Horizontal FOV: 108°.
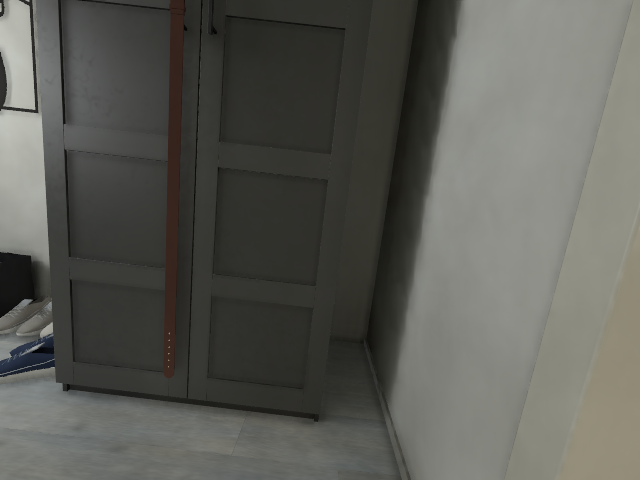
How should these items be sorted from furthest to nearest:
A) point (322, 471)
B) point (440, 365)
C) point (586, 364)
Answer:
1. point (322, 471)
2. point (440, 365)
3. point (586, 364)

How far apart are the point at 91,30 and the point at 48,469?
1296mm

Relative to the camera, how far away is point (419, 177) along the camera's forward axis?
910mm

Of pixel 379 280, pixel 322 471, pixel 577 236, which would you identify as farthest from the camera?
pixel 379 280

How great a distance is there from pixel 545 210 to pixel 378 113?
111.2cm

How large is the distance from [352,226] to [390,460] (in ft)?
3.316

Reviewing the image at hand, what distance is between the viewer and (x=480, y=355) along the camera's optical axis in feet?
1.572

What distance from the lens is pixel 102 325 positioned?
0.849 m

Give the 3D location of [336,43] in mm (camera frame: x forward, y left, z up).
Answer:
(702, -50, 593)

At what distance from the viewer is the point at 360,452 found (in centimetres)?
80.7

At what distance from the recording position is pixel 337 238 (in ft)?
2.553

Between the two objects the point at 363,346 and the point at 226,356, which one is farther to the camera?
the point at 363,346

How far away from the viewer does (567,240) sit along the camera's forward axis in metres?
0.336

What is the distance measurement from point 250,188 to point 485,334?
0.733 meters

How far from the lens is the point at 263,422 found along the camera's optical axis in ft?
2.871

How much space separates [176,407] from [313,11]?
1.435 metres

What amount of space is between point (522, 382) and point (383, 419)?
758mm

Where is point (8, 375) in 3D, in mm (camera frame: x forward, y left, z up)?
(913, 1222, -531)

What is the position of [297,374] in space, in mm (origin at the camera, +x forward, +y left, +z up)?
(860, 83, -496)

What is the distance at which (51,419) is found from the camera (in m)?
0.798

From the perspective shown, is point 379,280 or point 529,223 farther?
point 379,280

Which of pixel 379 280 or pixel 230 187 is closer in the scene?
pixel 230 187

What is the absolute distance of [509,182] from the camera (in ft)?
1.496
